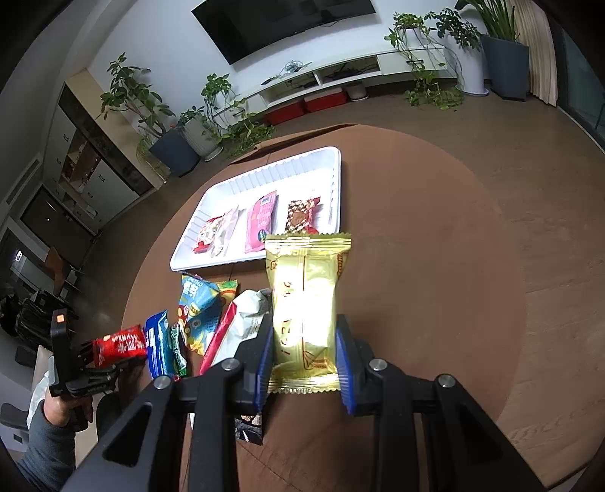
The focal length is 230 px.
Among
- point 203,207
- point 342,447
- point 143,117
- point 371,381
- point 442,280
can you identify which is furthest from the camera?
point 143,117

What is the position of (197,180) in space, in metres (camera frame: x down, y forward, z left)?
(-0.791, 2.022, 1.052)

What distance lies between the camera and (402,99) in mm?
1448

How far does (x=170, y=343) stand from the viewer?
0.773 feet

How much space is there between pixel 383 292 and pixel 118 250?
309.6 centimetres

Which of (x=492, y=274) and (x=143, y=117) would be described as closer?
(x=492, y=274)

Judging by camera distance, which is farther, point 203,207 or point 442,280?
point 203,207

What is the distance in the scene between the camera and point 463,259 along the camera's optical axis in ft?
0.593

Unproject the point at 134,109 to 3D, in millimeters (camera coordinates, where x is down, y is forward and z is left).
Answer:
(-1680, 1639, 1891)

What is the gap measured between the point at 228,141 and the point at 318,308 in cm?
244.6

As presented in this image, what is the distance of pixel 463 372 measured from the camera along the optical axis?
0.133 meters

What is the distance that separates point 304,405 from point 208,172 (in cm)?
226.1

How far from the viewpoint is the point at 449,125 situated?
1.071 metres

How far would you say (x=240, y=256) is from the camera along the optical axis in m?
0.269

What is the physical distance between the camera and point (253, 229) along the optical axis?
31.5 centimetres

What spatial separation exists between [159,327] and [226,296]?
0.096 meters

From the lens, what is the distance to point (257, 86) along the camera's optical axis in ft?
5.515

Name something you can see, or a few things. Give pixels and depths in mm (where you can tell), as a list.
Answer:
- clear wrapper [227,237]
- brown checkered packet [301,216]: 287 mm
- green wrapper [178,350]: 235 mm
- brown round table [435,265]: 191 mm
- blue packet [157,341]: 227 mm
- red-and-white packet [206,235]: 365 mm
